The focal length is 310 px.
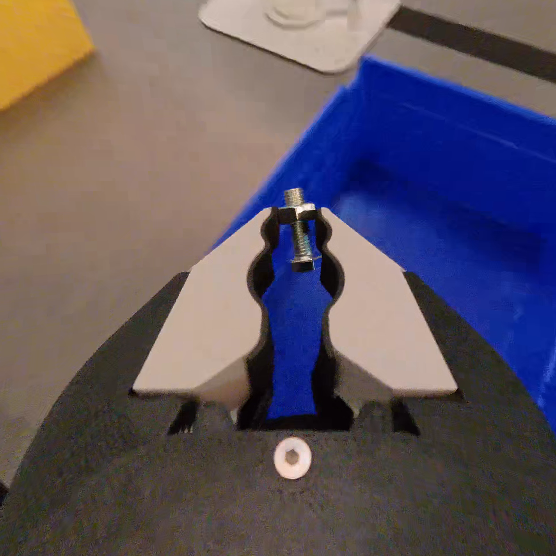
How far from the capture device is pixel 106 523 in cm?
4.9

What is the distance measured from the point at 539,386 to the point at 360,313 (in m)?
0.185

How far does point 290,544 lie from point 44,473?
0.041 m

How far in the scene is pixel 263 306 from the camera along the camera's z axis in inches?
3.32

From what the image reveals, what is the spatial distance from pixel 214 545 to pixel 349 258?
0.074 metres

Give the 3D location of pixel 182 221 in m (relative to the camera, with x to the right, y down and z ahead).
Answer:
(-0.091, -0.059, 0.307)

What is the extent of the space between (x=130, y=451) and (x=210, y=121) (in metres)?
0.348

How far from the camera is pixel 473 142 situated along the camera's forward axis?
0.706ft

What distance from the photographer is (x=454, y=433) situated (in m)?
0.058

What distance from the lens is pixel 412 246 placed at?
0.269 meters

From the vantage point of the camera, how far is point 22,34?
33.0 cm

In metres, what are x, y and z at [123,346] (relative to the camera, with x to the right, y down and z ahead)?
(-0.034, 0.014, 0.076)

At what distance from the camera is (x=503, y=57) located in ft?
1.019

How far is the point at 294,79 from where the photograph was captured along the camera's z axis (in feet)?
1.111

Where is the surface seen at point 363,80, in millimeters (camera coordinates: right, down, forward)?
(66, -153, 220)

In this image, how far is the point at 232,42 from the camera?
367 millimetres

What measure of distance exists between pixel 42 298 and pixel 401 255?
325 mm

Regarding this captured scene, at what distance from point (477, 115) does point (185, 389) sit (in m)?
0.245
